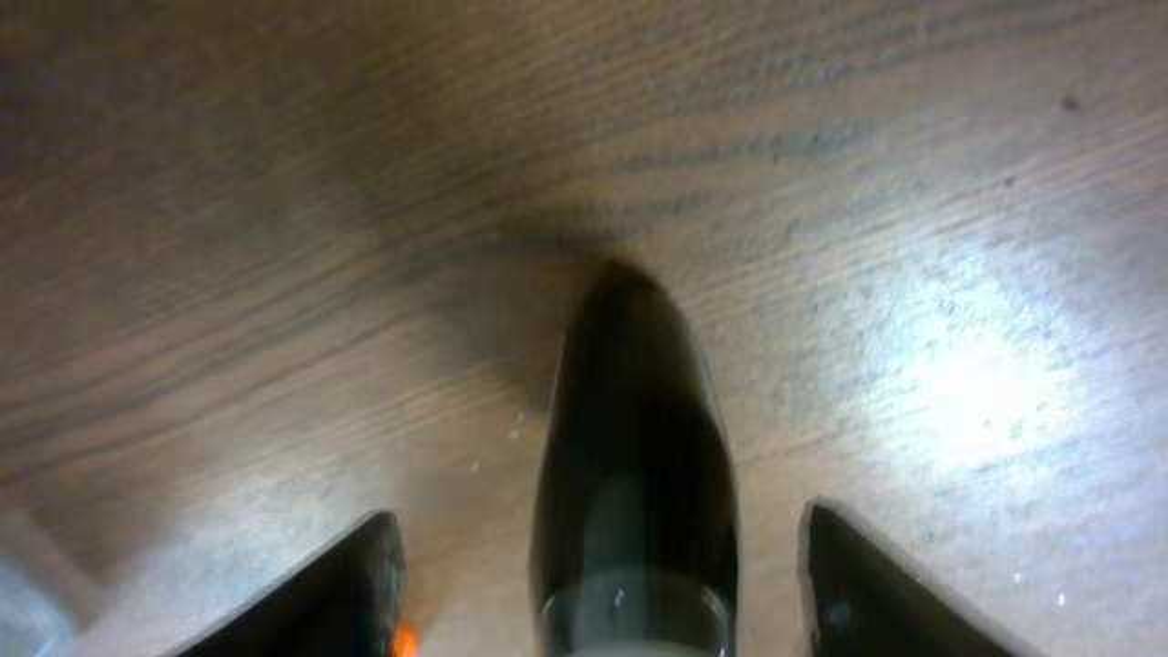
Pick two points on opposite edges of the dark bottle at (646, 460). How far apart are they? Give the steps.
Actual size ≈ 2.9 cm
Endpoints: (544, 460), (729, 460)
Size in the image = 729 - 544 = 185 px
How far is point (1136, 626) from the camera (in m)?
0.184
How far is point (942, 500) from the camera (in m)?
0.168
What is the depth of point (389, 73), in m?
0.128
